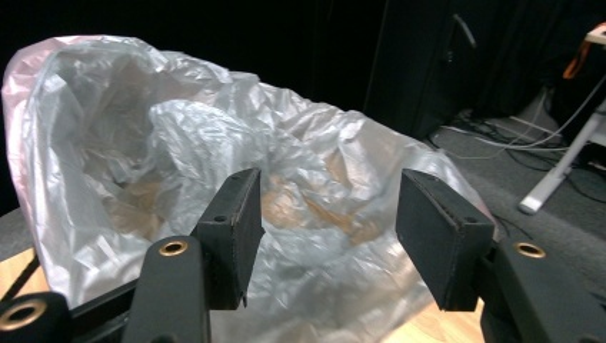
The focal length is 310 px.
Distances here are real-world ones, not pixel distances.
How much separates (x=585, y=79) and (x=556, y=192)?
56.3cm

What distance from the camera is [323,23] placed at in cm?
134.9

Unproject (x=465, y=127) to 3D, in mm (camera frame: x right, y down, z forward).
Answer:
(1002, -267, 1906)

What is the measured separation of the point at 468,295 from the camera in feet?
0.25

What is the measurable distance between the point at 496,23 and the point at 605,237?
3.636ft

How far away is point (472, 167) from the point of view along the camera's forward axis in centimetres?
164.5

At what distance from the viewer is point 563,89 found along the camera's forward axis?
5.228 feet

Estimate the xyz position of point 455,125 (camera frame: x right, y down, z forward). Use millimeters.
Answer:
(955, -289, 1936)

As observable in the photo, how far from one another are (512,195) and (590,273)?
427 mm

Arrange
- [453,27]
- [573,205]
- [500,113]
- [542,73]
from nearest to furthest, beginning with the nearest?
1. [453,27]
2. [573,205]
3. [542,73]
4. [500,113]

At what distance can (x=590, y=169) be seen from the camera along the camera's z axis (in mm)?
1645

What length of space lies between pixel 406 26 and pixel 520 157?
41.74 inches

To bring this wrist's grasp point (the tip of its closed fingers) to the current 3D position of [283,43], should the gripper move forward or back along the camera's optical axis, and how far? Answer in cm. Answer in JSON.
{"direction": "forward", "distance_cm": 130.4}

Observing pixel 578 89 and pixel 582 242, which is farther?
pixel 578 89

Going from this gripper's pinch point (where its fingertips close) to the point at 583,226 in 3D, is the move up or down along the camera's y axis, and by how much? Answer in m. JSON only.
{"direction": "down", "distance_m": 0.235}

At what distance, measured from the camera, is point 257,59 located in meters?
1.37

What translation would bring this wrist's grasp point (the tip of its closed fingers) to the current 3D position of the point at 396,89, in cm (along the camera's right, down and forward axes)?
(43.0, -38.8, 133.3)

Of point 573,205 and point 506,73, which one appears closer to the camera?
point 573,205

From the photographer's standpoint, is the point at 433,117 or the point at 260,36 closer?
the point at 260,36

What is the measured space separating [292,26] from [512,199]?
1309 millimetres

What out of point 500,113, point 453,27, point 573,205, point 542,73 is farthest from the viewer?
point 500,113

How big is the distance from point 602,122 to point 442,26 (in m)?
0.86

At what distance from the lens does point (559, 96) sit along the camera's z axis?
1.62 metres

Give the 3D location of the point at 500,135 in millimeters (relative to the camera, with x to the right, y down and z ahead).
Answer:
(1178, -214, 1832)

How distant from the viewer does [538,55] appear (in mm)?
1649

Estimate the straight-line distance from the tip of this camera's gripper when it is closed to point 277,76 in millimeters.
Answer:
1464

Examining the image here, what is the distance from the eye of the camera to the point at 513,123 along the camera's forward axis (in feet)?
6.19
